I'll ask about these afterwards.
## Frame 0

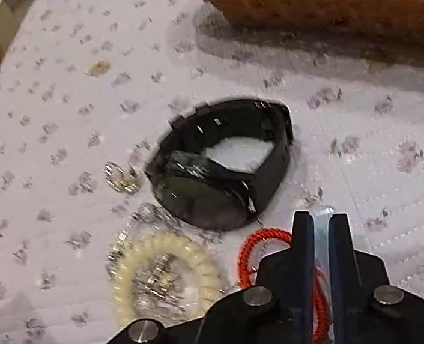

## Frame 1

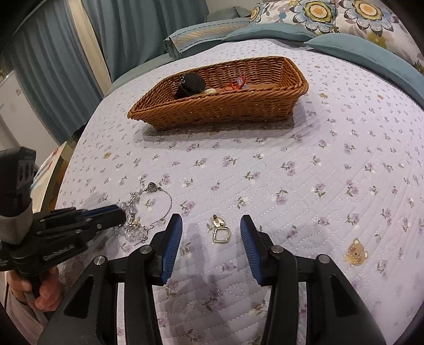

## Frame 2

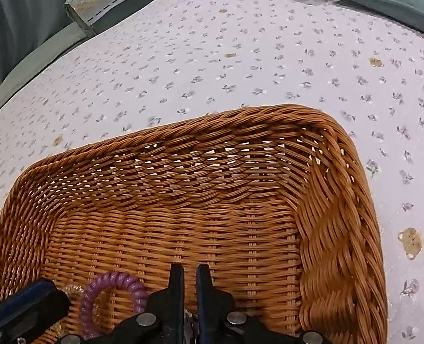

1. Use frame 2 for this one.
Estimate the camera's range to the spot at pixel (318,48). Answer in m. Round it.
0.30 metres
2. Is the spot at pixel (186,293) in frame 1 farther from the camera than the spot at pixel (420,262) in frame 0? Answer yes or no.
No
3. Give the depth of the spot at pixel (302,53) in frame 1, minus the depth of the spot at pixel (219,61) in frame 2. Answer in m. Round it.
0.10 metres
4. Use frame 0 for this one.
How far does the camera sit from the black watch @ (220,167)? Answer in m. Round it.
0.15 metres
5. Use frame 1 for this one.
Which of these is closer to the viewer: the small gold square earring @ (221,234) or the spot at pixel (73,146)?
The small gold square earring @ (221,234)
